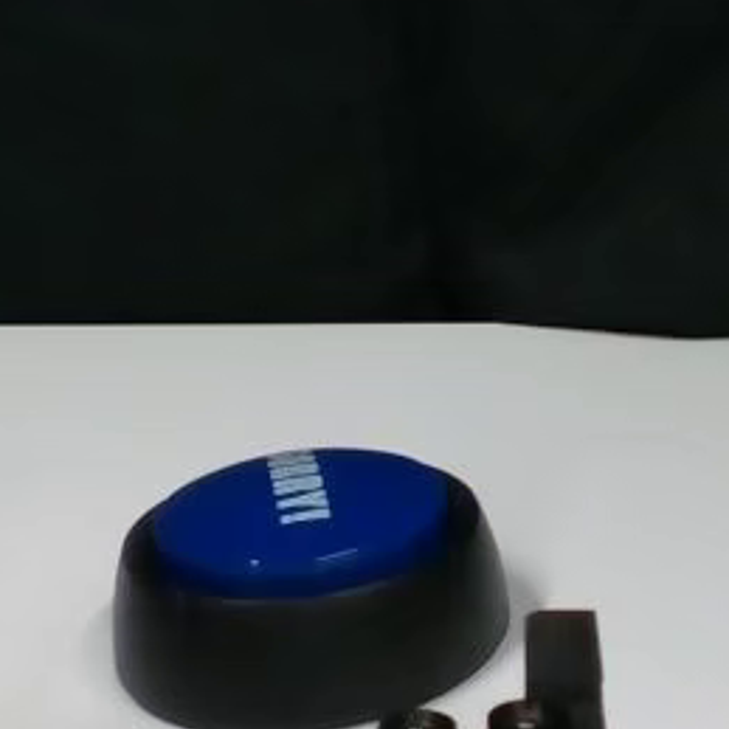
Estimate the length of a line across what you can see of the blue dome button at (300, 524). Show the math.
True span ~ 6.2 cm
Edge pixels: (157, 540), (445, 508)
Span in the image = sqrt((445 - 157)**2 + (540 - 508)**2) = 290 px
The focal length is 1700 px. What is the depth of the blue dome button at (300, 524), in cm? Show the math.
Distance = focal length * true span / span in the image = 1700 * 6.2 / 290 = 36.3 cm
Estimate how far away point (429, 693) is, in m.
0.35
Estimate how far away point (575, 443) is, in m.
0.49
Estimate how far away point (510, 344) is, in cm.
57.9
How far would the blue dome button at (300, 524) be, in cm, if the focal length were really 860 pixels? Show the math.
Distance = focal length * true span / span in the image = 860 * 6.2 / 290 = 18.4 cm
